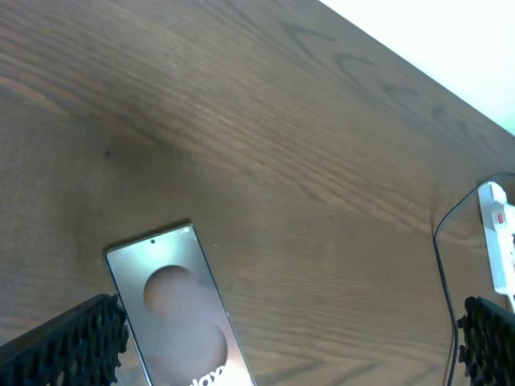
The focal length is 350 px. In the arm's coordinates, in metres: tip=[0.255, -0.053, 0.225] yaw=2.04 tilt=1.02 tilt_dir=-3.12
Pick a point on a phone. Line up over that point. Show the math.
Phone: at (189, 350)
Where the gripper would land: (126, 335)
Error right in the picture ~ 0.050 m
Error up in the picture ~ -0.011 m
Picture right, in the arm's axes = (cos(yaw), sin(yaw)) = (cos(2.04), sin(2.04)) = (-0.452, 0.892)
Picture up, in the arm's axes = (-sin(yaw), cos(yaw)) = (-0.892, -0.452)
Move = error right * picture right + error up * picture up = 0.050 * (-0.452, 0.892) + (-0.011) * (-0.892, -0.452) = (-0.013, 0.050) m
New position = tip + move = (0.255, -0.053) + (-0.013, 0.050) = (0.242, -0.003) m
Distance to move = sqrt((-0.013)**2 + 0.050**2) = 0.052 m
Already lined up (within 0.02 m)? 0.052 >= 0.02, so no
